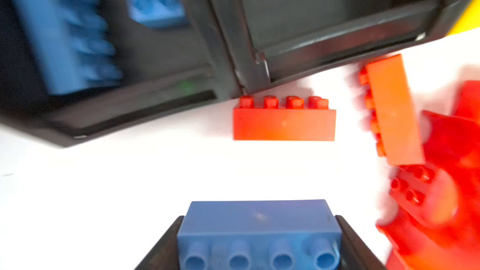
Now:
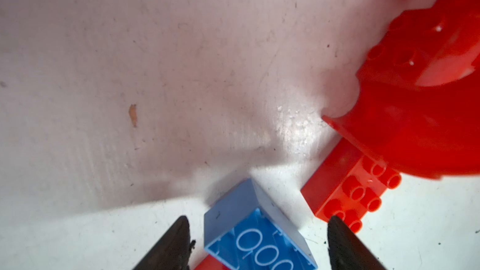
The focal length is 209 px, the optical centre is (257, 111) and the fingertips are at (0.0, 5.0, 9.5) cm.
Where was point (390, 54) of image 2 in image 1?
[403, 190]
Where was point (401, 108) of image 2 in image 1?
[420, 230]
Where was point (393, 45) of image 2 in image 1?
[404, 181]
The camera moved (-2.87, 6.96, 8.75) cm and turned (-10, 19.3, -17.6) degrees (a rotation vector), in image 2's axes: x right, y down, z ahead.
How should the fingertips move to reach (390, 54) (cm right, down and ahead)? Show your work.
In image 1: (403, 190)
Lens distortion: small, but non-square pixels can throw off triangulation
Depth: about 9.6 cm
Right of the camera = (x - centre x) * depth / focal length = (390 - 257) * 9.6 / 209 = 6.1 cm
Down from the camera = (y - centre y) * depth / focal length = (54 - 111) * 9.6 / 209 = -2.6 cm
From the fingertips = (right, down, depth) - fingertips = (6.1, -2.6, 9.6) - (0.0, 5.0, 9.5) = (6.1, -7.6, 0.1) cm
Would closing now pinch that exact spot? no
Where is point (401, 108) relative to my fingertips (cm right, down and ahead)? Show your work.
In image 1: (420, 230)
Lens distortion: small
Without the rotation = (420, 230) rotated by (10, -19.3, 17.6) degrees = (293, 197)
Disparity in x = 293 - 401 = -108 px
Pixels from centre = 293 - 257 = 36 px
Depth = (focal length * move right - pixels from centre * move ahead) / disparity = (209 * (-2.87) - 36 * 8.75) / (-108) = (-599.83 - 315) / (-108) = -914.83 / (-108) = 8.5 cm
Right of the camera = (x - centre x) * depth / focal length = (401 - 257) * 8.5 / 209 = 5.9 cm
Down from the camera = (y - centre y) * depth / focal length = (108 - 111) * 8.5 / 209 = -0.1 cm
From the fingertips = (right, down, depth) - fingertips = (5.9, -0.1, 8.5) - (0.0, 5.0, 9.5) = (5.9, -5.1, -1.0) cm
Would closing now pinch that exact spot? no
